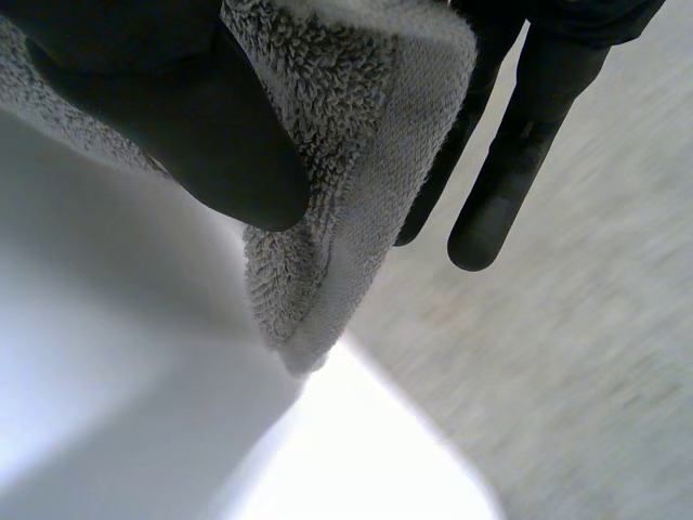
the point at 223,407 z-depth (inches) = 12
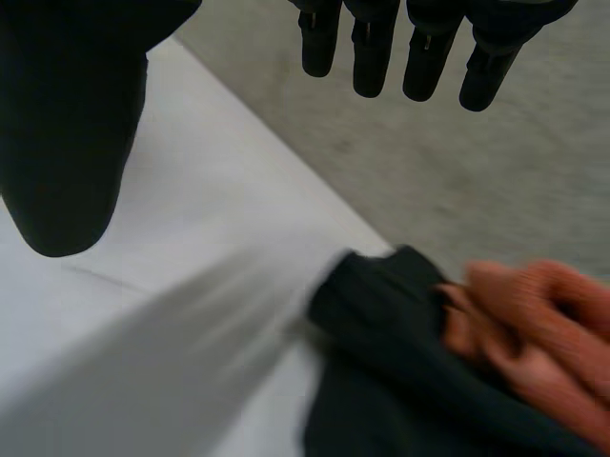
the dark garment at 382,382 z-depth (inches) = 10
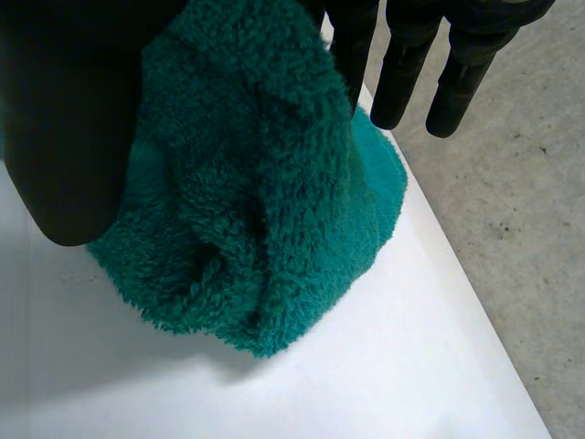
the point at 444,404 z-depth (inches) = 9
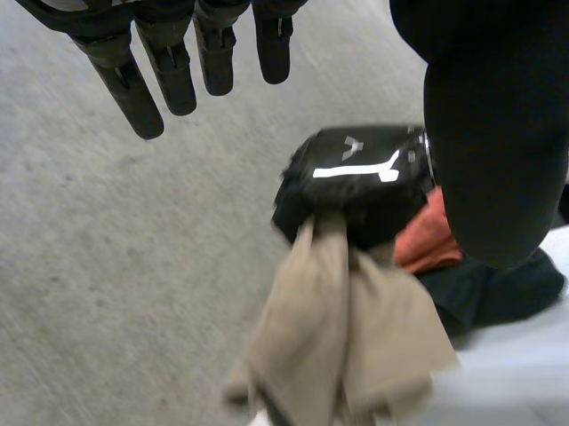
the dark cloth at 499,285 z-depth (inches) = 19
